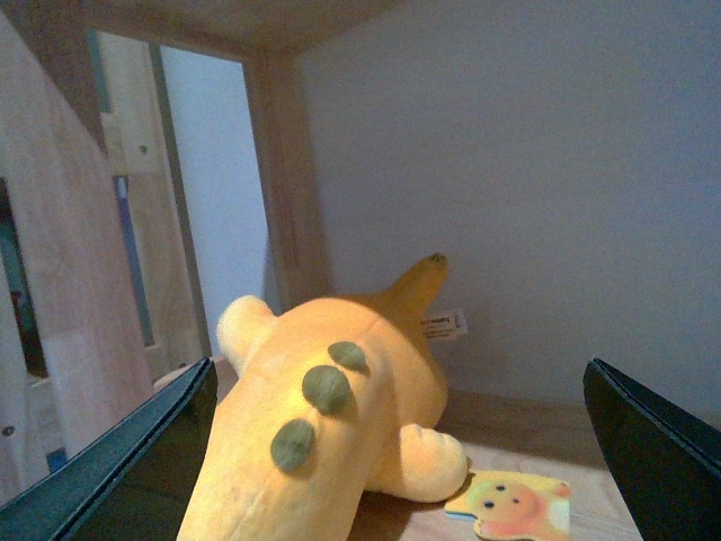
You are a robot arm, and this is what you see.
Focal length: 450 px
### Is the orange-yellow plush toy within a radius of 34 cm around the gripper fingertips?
Yes

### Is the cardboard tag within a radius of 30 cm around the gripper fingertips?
Yes

